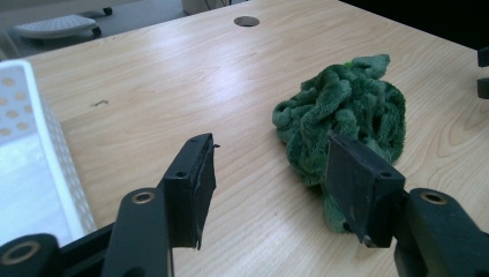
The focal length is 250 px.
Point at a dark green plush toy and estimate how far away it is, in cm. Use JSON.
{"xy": [348, 103], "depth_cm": 18.4}
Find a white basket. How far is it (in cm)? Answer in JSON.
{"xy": [43, 200], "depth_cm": 21.1}
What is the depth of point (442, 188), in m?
0.230
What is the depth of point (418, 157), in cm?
25.5
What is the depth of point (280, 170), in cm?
24.0
